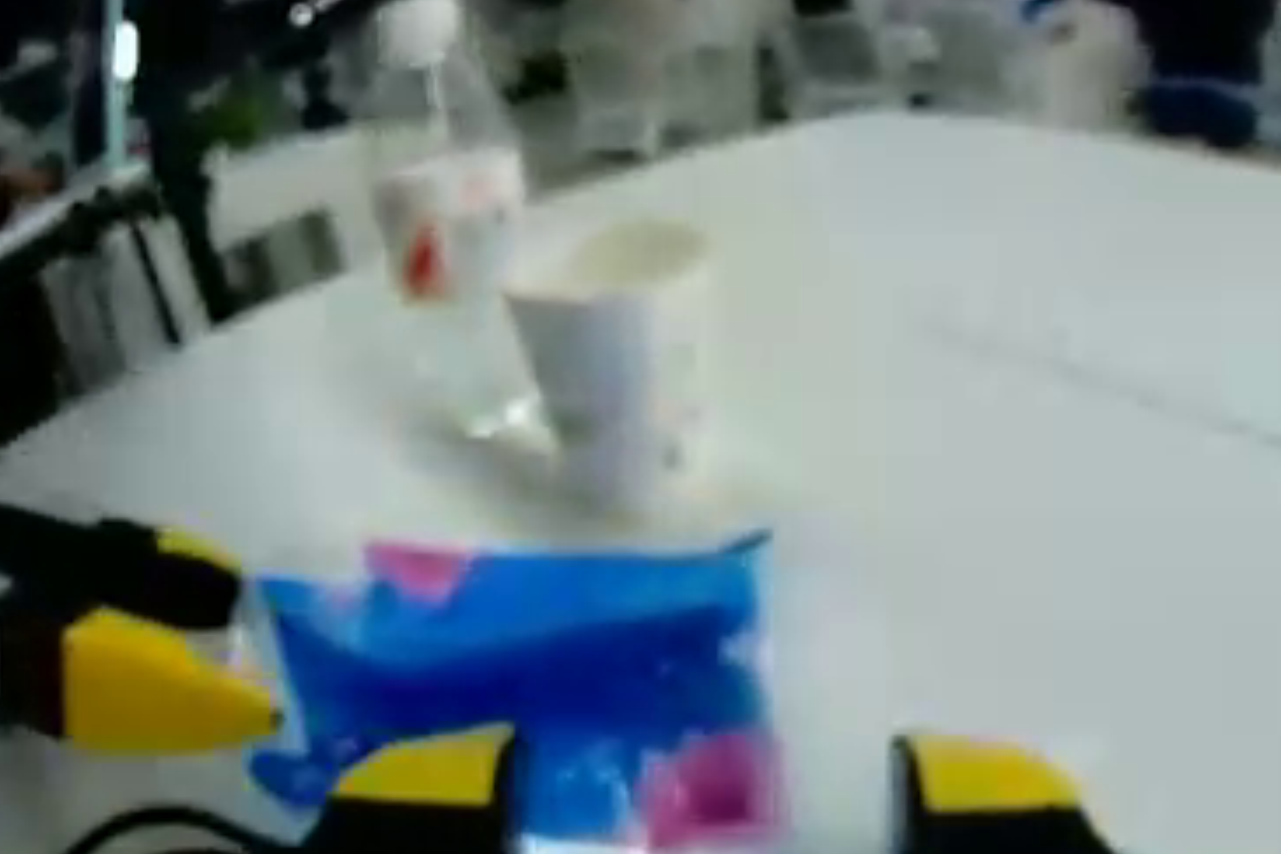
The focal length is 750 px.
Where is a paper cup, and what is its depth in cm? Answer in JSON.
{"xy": [610, 309], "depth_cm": 19.7}
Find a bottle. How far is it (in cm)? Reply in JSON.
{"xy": [439, 134], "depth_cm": 24.0}
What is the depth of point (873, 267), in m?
0.42
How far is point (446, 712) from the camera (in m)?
0.15
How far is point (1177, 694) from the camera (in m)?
0.14
